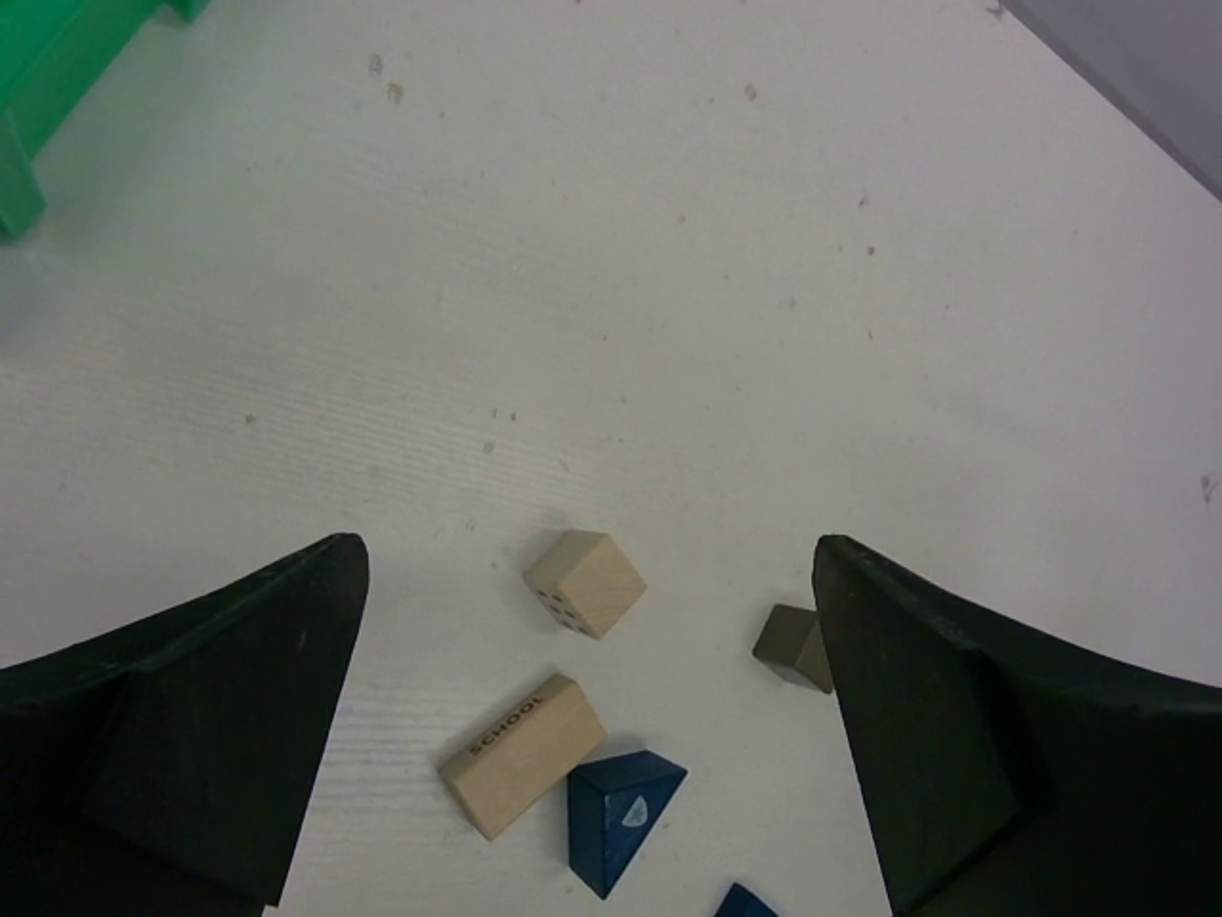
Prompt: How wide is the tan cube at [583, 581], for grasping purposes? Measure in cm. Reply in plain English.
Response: To fit around the tan cube at [583, 581], the fingers should spread 3.8cm.

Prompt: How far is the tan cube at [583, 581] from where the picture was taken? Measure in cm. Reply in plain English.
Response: In camera coordinates, the tan cube at [583, 581] has a depth of 27.9cm.

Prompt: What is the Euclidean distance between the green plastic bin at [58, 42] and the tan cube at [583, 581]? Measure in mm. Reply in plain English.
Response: The green plastic bin at [58, 42] and the tan cube at [583, 581] sit about 211mm from each other.

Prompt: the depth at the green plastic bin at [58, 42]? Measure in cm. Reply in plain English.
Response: From the viewpoint of this photo, the green plastic bin at [58, 42] is 16.5cm away.

